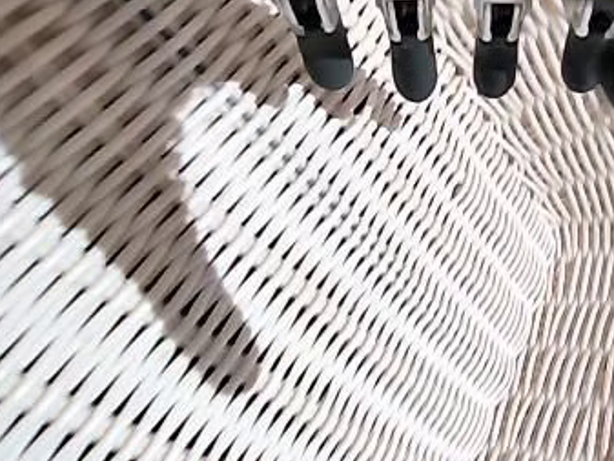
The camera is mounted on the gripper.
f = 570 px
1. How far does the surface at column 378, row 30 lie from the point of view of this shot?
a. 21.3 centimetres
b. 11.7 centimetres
a.
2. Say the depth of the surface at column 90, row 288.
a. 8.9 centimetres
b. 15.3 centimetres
b.
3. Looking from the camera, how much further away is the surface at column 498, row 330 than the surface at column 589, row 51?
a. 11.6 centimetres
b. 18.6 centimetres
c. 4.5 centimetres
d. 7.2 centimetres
a.
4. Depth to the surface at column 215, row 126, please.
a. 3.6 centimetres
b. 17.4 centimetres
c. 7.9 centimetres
b.
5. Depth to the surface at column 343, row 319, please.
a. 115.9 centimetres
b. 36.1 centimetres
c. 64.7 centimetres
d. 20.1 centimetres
d.
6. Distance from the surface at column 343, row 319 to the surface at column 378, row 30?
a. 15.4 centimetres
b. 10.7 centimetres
b.
